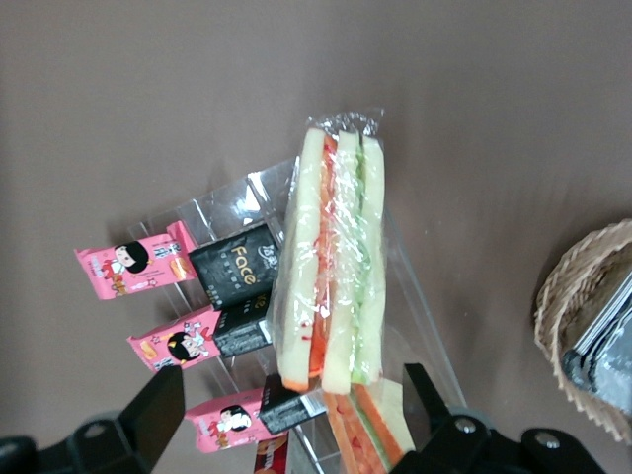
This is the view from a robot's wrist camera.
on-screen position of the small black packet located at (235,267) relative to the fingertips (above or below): above
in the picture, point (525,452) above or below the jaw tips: below
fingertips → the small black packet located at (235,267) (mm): 159
